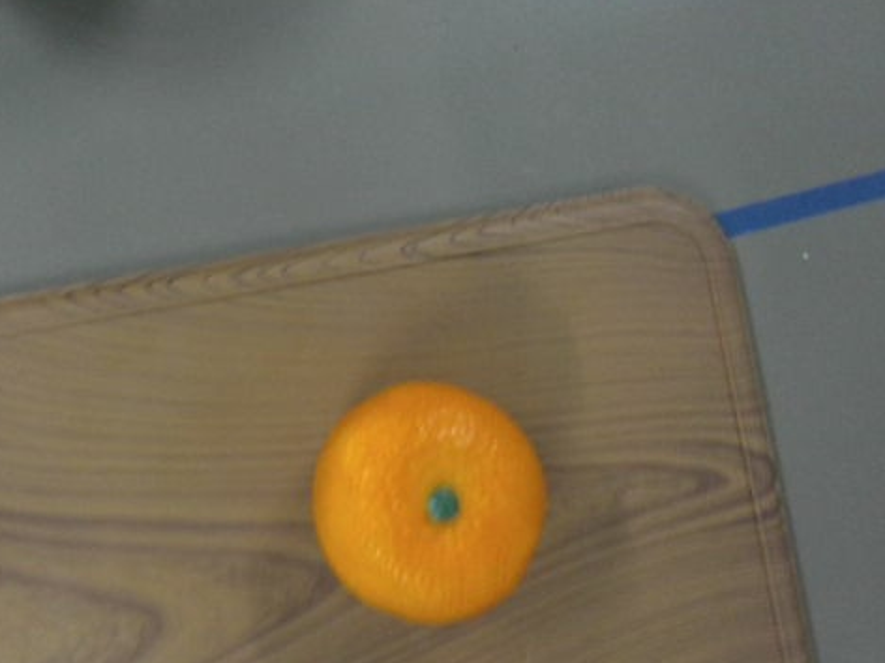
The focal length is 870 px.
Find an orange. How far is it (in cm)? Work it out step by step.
Position in the image: (428, 478)
Edge pixels: (318, 457), (536, 544)
Span in the image = sqrt((536 - 318)^2 + (544 - 457)^2) = 235 px
Physical span: about 6.8 cm
Depth = focal length * physical span / span in the image = 870 * 6.8 / 235 = 25.2 cm
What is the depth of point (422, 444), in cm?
24.9
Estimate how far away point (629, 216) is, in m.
0.307
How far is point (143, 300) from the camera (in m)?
0.297
